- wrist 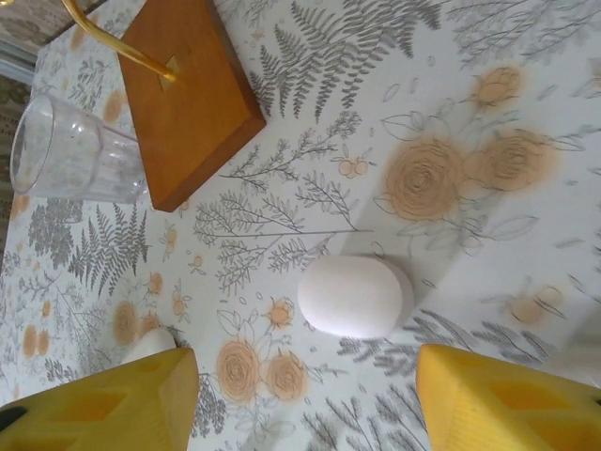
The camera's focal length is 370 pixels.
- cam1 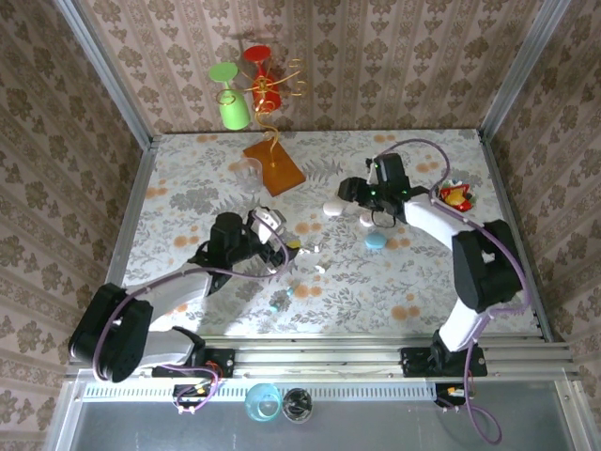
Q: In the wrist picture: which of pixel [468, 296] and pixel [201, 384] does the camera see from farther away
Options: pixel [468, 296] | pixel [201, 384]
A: pixel [201, 384]
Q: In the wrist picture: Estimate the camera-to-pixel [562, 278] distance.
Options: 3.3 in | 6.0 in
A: 6.0 in
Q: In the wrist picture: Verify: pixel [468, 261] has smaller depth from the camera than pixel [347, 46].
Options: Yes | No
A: Yes
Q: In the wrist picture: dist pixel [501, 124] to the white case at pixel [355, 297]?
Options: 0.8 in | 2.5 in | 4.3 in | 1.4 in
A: 4.3 in
